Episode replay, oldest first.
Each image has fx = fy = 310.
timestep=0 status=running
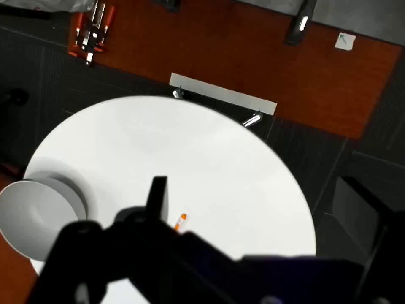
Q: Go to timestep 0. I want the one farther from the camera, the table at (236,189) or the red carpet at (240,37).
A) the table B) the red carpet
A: B
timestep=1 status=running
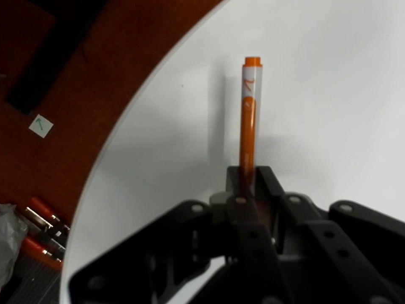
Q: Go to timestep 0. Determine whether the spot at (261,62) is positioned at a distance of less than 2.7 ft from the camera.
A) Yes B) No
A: B
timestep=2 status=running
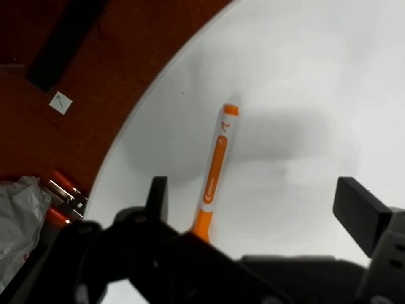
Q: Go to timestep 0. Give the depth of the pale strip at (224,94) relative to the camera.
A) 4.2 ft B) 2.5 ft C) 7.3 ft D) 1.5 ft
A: A
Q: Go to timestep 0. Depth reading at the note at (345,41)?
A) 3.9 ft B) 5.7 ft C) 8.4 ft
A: A
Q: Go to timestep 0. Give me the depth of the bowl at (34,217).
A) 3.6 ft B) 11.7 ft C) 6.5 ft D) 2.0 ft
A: D
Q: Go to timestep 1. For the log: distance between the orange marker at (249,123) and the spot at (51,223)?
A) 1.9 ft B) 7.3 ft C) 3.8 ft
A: C
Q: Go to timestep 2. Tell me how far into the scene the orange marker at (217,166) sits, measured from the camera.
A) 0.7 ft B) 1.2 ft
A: A
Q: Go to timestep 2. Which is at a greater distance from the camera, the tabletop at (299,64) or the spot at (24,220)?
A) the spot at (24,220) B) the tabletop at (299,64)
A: A
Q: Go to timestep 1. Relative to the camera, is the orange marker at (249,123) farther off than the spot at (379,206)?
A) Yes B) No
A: B
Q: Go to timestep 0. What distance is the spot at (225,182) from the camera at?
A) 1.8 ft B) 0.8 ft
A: A
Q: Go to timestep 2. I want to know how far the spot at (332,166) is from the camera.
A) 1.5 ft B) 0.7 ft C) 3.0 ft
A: B
